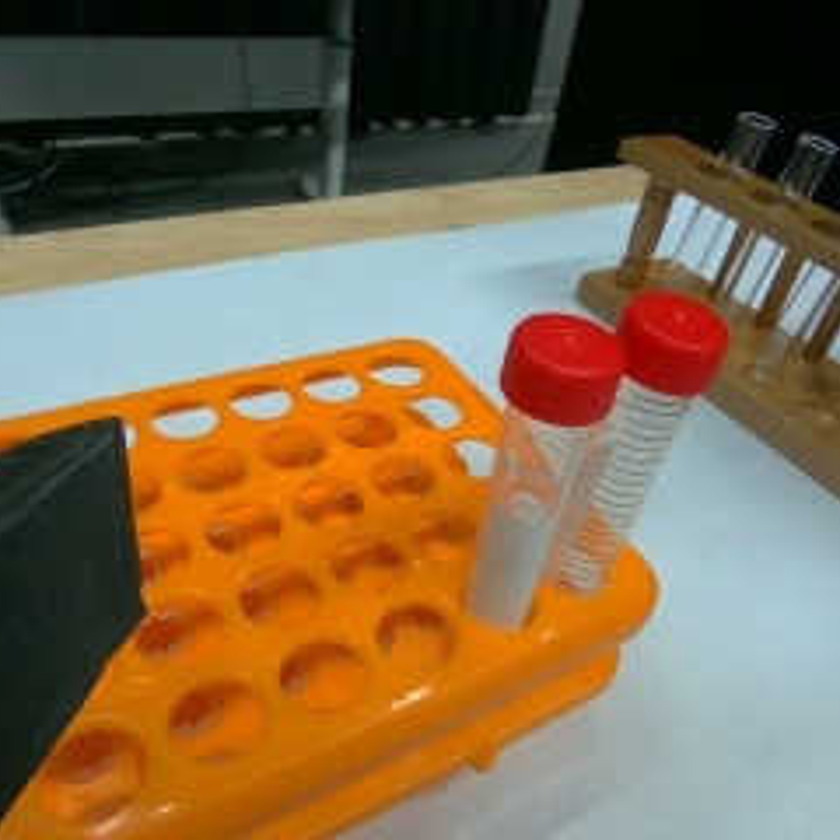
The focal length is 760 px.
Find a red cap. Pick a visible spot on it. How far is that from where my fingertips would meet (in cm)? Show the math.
Where the fingertips would meet: pixel (498, 472), depth ~ 11.4 cm
Red cap: pixel (565, 358), depth ~ 12.9 cm
Forward = object depth - fingertip depth = 12.9 - 11.4 = 1.5 cm
Right of the fingertips ~ 1.3 cm
Down from the fingertips ~ -1.8 cm
Distance = sqrt(forward**2 + right**2 + down**2) = sqrt(1.5**2 + 1.3**2 + (-1.8)**2) = 2.7 cm
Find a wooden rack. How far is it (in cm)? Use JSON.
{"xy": [827, 414], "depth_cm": 32.3}
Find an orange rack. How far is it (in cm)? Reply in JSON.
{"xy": [306, 687], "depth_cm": 16.2}
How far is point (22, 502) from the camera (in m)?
0.068
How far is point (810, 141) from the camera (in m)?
0.297
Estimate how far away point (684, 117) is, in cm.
127.1
